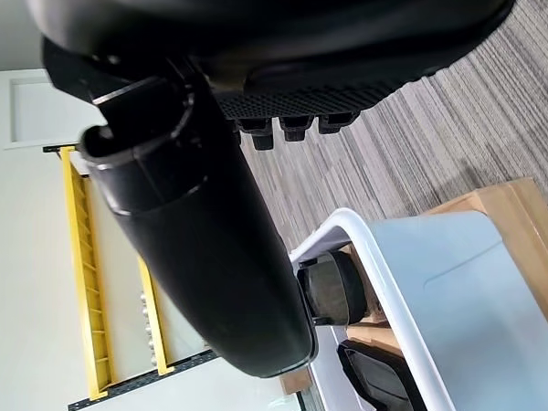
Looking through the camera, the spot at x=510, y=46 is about 54.1 centimetres away.
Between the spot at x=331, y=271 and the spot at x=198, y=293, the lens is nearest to the spot at x=198, y=293.
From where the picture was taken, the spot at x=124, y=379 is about 187.3 centimetres away.
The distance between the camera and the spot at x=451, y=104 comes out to 66.5 centimetres.
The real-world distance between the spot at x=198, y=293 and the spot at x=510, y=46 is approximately 74.2 centimetres.
